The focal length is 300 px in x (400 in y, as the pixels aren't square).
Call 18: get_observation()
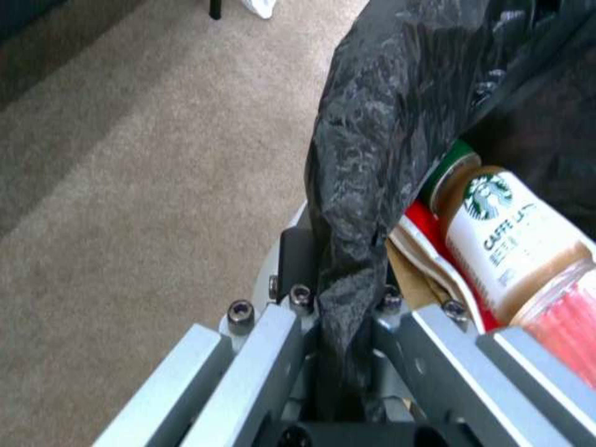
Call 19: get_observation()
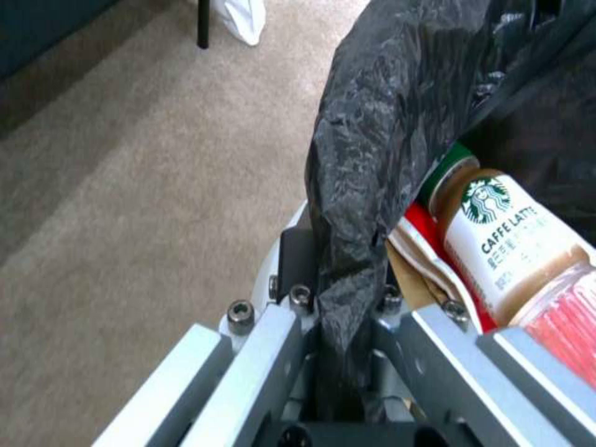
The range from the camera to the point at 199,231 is 19.8 inches.
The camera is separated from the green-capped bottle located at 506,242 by 6.1 inches.
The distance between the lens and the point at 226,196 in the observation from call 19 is 21.5 inches.
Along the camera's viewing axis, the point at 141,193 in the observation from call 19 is 19.6 inches out.
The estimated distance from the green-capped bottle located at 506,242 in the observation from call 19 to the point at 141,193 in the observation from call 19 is 19.8 inches.
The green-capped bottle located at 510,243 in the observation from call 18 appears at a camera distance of 6.0 inches.
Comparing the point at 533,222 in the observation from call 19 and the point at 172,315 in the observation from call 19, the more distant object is the point at 172,315 in the observation from call 19.
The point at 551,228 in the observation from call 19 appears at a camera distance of 5.9 inches.
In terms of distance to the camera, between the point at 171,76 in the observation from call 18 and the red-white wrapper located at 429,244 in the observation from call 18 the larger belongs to the point at 171,76 in the observation from call 18.
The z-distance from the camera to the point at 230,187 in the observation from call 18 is 20.3 inches.
